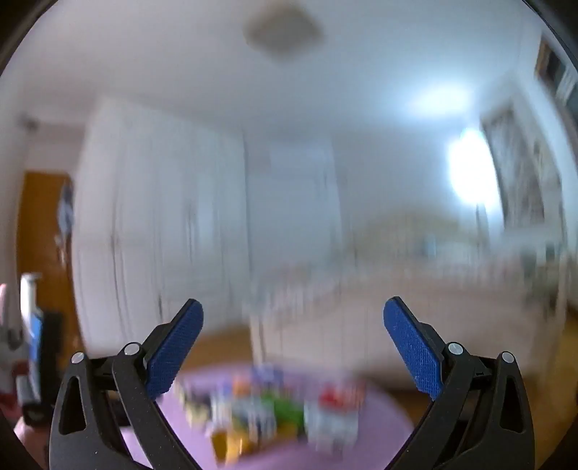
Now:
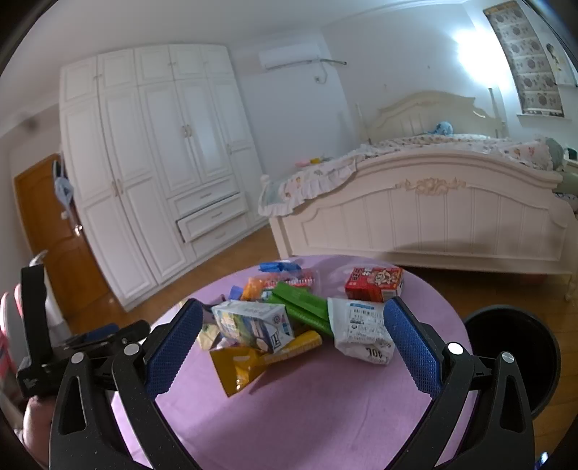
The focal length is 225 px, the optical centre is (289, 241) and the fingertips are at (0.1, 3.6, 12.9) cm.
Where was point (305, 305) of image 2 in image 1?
[288, 405]
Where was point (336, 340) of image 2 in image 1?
[309, 431]
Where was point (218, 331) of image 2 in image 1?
[210, 413]
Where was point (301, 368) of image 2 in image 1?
[280, 454]
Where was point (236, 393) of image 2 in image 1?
[225, 465]
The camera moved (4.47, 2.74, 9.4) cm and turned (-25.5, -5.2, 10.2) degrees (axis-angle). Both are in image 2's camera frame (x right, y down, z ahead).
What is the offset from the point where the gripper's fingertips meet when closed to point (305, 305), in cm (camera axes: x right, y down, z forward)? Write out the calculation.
In image 1: (288, 405)
Lens distortion: too large to triangulate
Estimated depth ≈ 30.3 cm
Right of the camera ≈ 2.1 cm
Down from the camera ≈ 8.9 cm
From the fingertips = (right, down, depth) − fingertips = (2.1, 8.9, 30.3) − (0.1, 3.6, 12.9) = (2.0, 5.3, 17.4) cm
Would closing now pinch that exact spot? no
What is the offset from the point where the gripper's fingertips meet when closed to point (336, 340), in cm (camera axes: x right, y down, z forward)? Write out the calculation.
In image 1: (309, 431)
Lens distortion: too large to triangulate
Estimated depth ≈ 23.8 cm
Right of the camera ≈ 5.4 cm
Down from the camera ≈ 11.4 cm
From the fingertips = (right, down, depth) − fingertips = (5.4, 11.4, 23.8) − (0.1, 3.6, 12.9) = (5.3, 7.8, 10.9) cm
Would closing now pinch that exact spot? no
